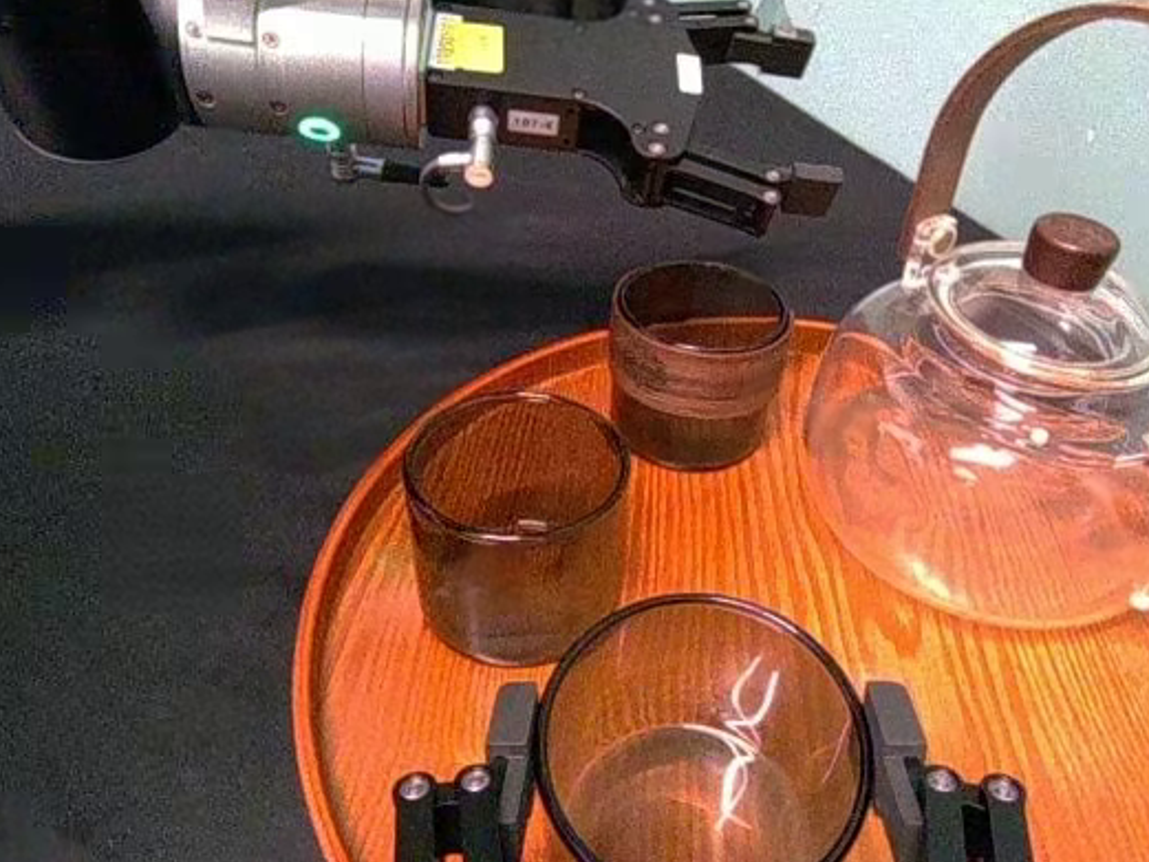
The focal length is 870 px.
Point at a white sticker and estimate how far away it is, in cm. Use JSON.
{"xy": [689, 65], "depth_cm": 32.8}
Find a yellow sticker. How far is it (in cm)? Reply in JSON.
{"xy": [462, 47], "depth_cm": 31.0}
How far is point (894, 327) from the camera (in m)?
0.304
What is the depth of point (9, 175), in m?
0.516
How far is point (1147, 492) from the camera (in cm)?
26.3
